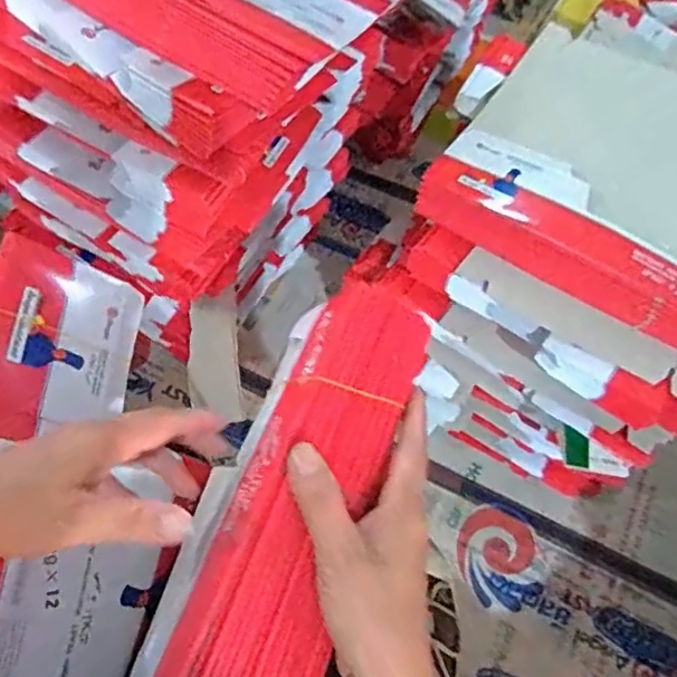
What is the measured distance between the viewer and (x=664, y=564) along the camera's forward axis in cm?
87.5

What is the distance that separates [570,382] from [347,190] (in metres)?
0.616

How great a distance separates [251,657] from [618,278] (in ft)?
1.521

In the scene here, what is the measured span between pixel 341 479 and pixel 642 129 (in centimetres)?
57.0

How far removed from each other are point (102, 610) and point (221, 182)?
392 mm

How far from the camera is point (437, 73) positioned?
1.153 meters

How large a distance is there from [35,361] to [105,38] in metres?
0.337

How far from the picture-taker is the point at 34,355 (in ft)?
1.308

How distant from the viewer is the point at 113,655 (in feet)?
1.305

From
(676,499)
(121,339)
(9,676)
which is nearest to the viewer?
(9,676)

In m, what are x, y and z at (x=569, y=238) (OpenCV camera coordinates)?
(0.209, -0.091, 0.615)

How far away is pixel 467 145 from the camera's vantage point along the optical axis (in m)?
0.673

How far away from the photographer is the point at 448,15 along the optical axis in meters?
0.803

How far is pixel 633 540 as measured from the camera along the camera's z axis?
88.5 centimetres

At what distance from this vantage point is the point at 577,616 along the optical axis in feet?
2.764

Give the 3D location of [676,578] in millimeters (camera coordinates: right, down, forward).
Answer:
(437, 317, 869)

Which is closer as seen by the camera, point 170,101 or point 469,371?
point 170,101

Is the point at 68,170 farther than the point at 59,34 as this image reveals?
Yes

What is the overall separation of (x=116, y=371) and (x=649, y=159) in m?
0.578

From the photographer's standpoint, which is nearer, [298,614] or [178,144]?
[298,614]

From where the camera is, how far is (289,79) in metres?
0.528

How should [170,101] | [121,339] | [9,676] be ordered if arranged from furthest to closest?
[170,101], [121,339], [9,676]

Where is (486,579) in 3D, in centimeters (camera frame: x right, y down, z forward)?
(19.1, 32.0, 84.6)
